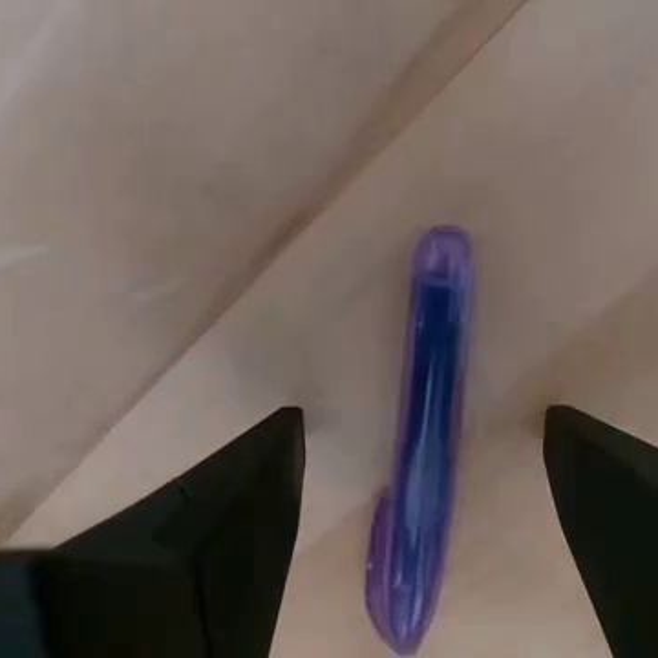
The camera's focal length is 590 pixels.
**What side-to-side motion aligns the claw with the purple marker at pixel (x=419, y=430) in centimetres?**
For the purple marker at pixel (x=419, y=430): 0.2 cm to the left.

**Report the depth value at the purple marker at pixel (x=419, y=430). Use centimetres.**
Roughly 11.0 cm from the viewpoint.

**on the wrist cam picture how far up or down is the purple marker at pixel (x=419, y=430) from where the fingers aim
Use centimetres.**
Offset is 0.1 cm up.

